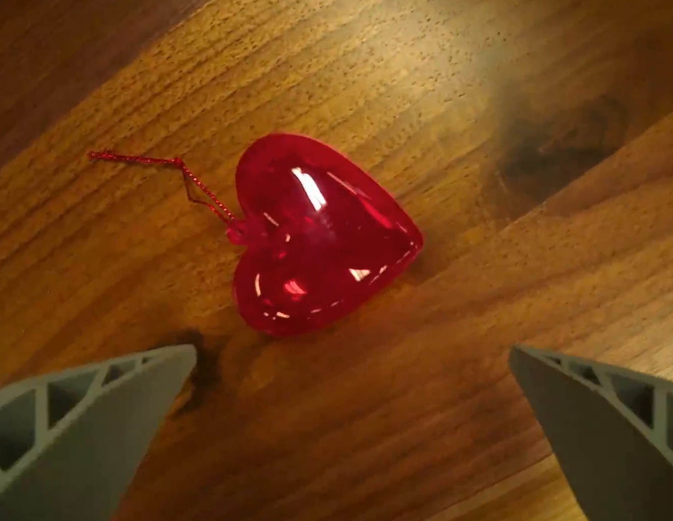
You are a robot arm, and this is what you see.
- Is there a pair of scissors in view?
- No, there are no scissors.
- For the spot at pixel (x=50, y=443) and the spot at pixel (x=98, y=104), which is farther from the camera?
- the spot at pixel (x=98, y=104)
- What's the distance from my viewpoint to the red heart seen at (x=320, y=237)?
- approximately 161 millimetres
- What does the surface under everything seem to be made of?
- Brown wood
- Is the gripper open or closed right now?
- The gripper is open, with its two fingers spread well apart.
